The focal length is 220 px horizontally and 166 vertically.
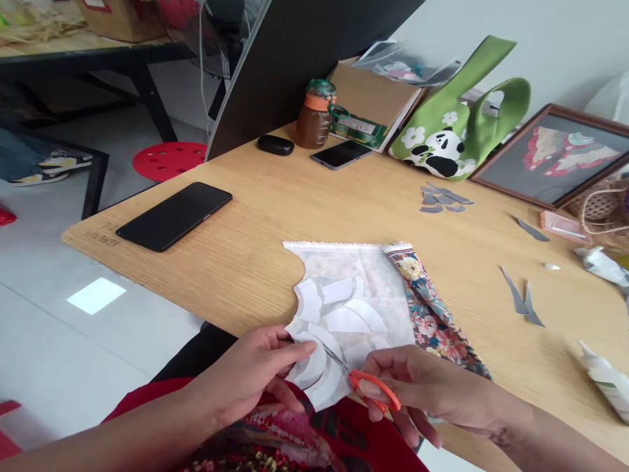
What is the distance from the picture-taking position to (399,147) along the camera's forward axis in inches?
20.78

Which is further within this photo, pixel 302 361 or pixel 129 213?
pixel 129 213

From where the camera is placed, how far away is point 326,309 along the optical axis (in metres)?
0.285

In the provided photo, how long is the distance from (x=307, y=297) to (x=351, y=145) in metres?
0.562

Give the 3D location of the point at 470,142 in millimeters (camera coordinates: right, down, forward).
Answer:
(361, -287, 512)

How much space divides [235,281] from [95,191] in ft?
3.732

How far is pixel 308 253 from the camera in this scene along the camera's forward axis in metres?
0.345

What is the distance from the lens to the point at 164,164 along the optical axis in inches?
31.75

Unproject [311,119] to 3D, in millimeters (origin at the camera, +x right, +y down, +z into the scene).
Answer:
(-6, -339, 476)

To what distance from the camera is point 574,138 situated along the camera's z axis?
477 millimetres

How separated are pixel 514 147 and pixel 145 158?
44.59 inches

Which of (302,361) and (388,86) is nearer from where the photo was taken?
(302,361)

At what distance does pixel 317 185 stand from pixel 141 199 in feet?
1.029

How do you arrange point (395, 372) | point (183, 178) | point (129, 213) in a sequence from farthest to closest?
point (183, 178) > point (129, 213) > point (395, 372)

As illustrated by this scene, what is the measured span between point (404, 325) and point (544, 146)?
61.1 centimetres

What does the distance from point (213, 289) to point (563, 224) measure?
0.769 metres

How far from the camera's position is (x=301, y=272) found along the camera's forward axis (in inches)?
12.72

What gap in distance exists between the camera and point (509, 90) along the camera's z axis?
484 mm

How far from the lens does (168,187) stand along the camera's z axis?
1.236 feet

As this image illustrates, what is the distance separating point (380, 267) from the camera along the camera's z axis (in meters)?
0.354

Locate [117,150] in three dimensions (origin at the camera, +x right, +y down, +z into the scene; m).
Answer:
(-1.345, -0.773, 1.457)

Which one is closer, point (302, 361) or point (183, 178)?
point (302, 361)

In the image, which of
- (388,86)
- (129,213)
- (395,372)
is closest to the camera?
(395,372)
